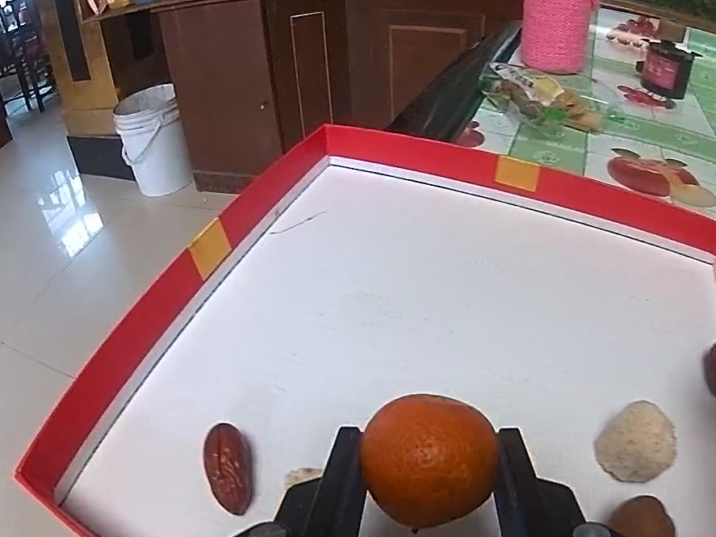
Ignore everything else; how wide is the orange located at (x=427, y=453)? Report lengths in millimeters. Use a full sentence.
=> The orange located at (x=427, y=453) measures 31 mm across.
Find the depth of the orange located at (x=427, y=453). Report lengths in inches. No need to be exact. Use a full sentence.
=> Relative to the camera, the orange located at (x=427, y=453) sits at a depth of 4 in.
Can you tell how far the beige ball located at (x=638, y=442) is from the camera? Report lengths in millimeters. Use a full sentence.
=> The estimated depth of the beige ball located at (x=638, y=442) from the camera is 159 mm.
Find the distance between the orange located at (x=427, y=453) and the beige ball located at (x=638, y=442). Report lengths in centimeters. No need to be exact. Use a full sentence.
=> The distance separating the orange located at (x=427, y=453) and the beige ball located at (x=638, y=442) is roughly 10 cm.
